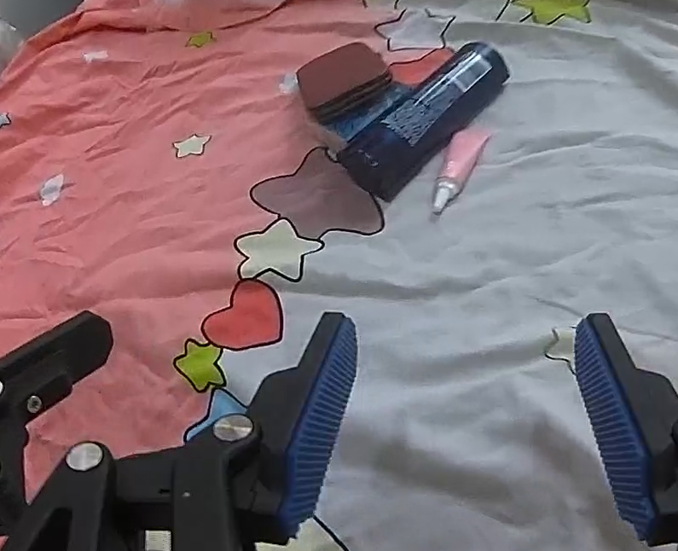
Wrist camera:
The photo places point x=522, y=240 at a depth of twenty-seven centimetres.
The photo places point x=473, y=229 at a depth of twenty-nine centimetres.
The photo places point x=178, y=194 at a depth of thirty-seven centimetres.
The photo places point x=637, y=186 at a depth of twenty-seven centimetres.
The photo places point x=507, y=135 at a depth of thirty-one centimetres.
